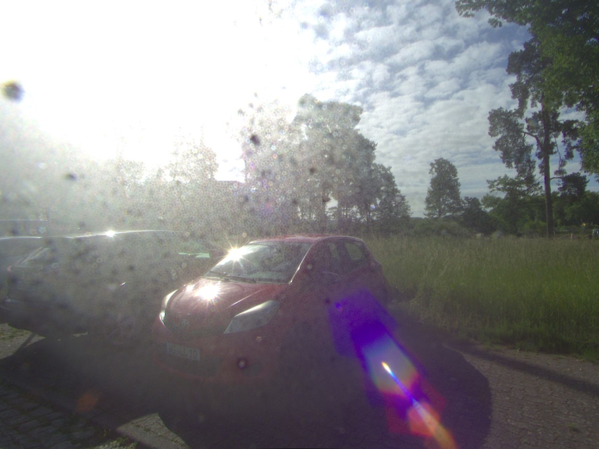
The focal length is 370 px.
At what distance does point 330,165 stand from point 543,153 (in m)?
27.0

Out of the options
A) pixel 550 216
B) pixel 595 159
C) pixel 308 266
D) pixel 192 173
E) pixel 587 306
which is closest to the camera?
pixel 308 266

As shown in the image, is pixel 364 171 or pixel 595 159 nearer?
pixel 595 159

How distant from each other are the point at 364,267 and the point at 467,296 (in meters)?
2.15

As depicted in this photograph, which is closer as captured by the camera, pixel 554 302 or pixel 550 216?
pixel 554 302

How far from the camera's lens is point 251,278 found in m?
4.05

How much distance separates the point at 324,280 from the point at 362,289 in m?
1.12

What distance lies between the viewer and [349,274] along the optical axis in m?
4.89

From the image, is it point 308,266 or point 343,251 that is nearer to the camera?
point 308,266

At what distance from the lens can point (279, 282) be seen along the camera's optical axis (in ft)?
12.5

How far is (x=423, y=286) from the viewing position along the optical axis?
270 inches

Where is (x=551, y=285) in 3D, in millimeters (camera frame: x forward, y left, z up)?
(5831, -3988, -926)

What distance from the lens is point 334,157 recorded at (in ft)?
191

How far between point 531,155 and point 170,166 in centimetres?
5919

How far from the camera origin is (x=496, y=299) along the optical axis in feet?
19.7

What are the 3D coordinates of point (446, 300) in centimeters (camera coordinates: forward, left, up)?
(660, -264, -131)

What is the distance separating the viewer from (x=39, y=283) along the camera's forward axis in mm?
4502

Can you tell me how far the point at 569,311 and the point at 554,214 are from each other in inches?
1468

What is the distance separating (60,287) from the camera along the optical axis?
448 cm

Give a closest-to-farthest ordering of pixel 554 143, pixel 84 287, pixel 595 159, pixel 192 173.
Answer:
pixel 84 287, pixel 595 159, pixel 554 143, pixel 192 173

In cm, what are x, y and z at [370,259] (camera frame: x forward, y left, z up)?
(572, -110, -52)

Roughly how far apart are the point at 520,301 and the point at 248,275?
428 centimetres

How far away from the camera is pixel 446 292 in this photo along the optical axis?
665 cm
